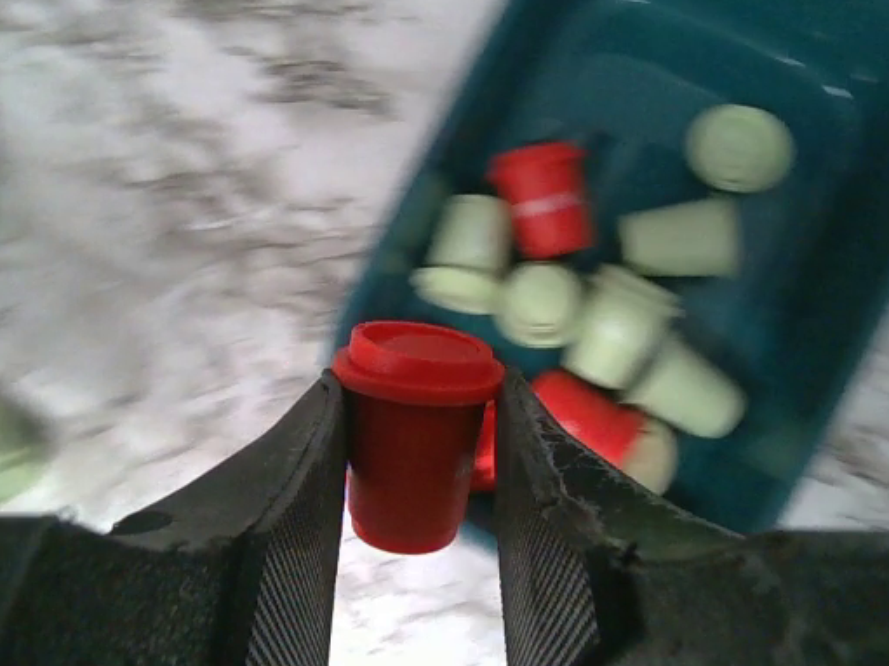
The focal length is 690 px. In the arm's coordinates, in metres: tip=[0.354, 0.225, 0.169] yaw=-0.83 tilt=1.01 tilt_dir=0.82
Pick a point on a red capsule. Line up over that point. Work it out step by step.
Red capsule: pixel (416, 449)
Going straight down, the gripper lands at: (405, 396)
Error right in the picture ≈ 0.005 m
Error up in the picture ≈ -0.010 m
Picture right, in the arm's axes = (cos(yaw), sin(yaw)) = (cos(-0.83), sin(-0.83)) = (0.675, -0.738)
Picture up, in the arm's axes = (-sin(yaw), cos(yaw)) = (0.738, 0.675)
Move = error right · picture right + error up · picture up = 0.005 · (0.675, -0.738) + (-0.010) · (0.738, 0.675) = (-0.004, -0.010) m
Goal = tip + move = (0.354, 0.225) + (-0.004, -0.010) = (0.350, 0.215) m
Distance to move = √((-0.004)² + (-0.010)²) = 0.011 m
Lined up already (within 0.02 m)? 0.011 < 0.02, so yes
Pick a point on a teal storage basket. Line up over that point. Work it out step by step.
Teal storage basket: pixel (776, 32)
Going straight down, the gripper lands at: (405, 396)
Error right in the picture ≈ 0.133 m
Error up in the picture ≈ 0.150 m
Picture right, in the arm's axes = (cos(yaw), sin(yaw)) = (cos(-0.83), sin(-0.83)) = (0.675, -0.738)
Picture up, in the arm's axes = (-sin(yaw), cos(yaw)) = (0.738, 0.675)
Move = error right · picture right + error up · picture up = 0.133 · (0.675, -0.738) + 0.150 · (0.738, 0.675) = (0.200, 0.003) m
Goal = tip + move = (0.354, 0.225) + (0.200, 0.003) = (0.554, 0.228) m
Distance to move = √(0.200² + 0.003²) = 0.200 m
Lined up already (within 0.02 m)? 0.200 ≥ 0.02, so no
